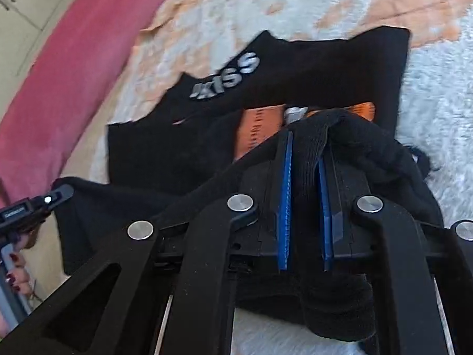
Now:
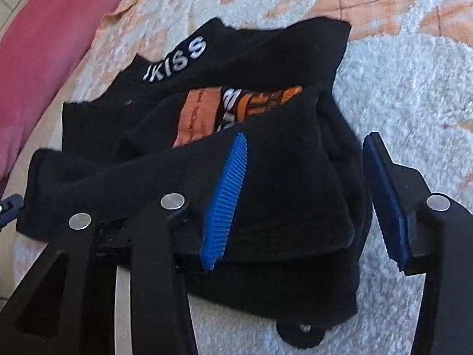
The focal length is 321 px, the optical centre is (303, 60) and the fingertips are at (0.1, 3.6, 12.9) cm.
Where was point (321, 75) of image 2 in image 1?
[388, 87]
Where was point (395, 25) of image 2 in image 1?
[455, 30]
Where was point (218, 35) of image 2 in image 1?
[270, 49]
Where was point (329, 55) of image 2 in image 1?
[394, 65]
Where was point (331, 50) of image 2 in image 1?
[395, 59]
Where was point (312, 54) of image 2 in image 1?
[378, 65]
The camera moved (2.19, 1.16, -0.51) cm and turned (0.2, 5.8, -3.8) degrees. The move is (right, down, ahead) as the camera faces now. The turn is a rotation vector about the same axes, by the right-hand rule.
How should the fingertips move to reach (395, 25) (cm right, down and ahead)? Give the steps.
Same point in image 1: (455, 30)
Lens distortion: too large to triangulate
Depth ~ 23.8 cm
Right of the camera ~ 7.1 cm
Down from the camera ~ -2.7 cm
Offset = (right, down, depth) - fingertips = (7.1, -2.7, 23.8) - (0.1, 3.6, 12.9) = (7.0, -6.3, 10.9) cm
Between the fingers? no
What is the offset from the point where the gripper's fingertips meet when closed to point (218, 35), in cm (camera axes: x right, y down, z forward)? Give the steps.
Same point in image 1: (270, 49)
Lens distortion: too large to triangulate
Depth ~ 31.0 cm
Right of the camera ~ -8.5 cm
Down from the camera ~ -2.5 cm
Offset = (right, down, depth) - fingertips = (-8.5, -2.5, 31.0) - (0.1, 3.6, 12.9) = (-8.6, -6.1, 18.1) cm
Between the fingers? no
